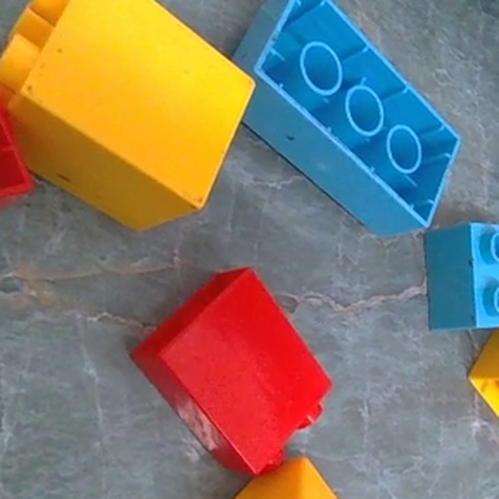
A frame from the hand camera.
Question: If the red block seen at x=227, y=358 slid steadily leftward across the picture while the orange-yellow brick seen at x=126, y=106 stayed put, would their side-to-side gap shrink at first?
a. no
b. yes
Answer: b

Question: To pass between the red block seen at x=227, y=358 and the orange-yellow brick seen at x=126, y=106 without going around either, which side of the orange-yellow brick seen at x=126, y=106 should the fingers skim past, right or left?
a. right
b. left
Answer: a

